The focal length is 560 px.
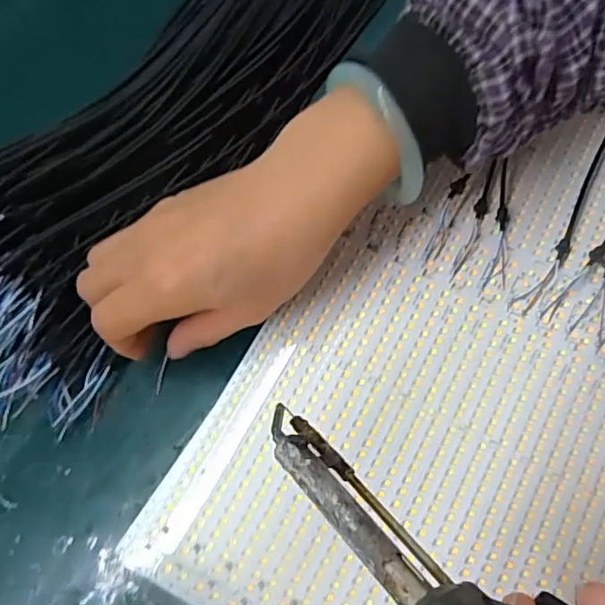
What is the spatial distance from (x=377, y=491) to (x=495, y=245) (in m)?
0.157

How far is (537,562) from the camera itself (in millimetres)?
256

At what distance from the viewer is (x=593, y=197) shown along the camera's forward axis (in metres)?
0.329

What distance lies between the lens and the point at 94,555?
0.299 m

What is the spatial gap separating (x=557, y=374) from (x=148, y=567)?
0.234 metres

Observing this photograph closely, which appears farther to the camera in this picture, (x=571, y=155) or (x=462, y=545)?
(x=571, y=155)

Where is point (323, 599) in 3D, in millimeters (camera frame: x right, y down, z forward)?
(11, 144, 255)

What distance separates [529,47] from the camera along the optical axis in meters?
0.229

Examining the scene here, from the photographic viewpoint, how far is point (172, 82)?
1.179ft

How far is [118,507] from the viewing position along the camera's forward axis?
306 mm

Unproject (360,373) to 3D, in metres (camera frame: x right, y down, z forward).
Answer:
(0.034, 0.040, 0.297)

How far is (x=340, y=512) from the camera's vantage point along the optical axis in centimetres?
19.2

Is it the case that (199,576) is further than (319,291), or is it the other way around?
(319,291)

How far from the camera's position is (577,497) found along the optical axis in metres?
0.267

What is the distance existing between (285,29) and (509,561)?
0.349 metres

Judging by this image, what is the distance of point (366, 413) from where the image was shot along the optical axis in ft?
0.949

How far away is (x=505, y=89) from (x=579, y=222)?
0.125 metres

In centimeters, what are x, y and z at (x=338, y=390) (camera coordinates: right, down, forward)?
(2.1, 4.9, 29.5)

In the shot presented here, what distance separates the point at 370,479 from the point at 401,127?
168 mm

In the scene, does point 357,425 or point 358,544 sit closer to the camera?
point 358,544

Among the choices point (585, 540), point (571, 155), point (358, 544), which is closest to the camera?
point (358, 544)

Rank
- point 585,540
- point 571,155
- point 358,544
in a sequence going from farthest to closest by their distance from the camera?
point 571,155
point 585,540
point 358,544

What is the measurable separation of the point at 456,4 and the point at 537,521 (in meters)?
0.240
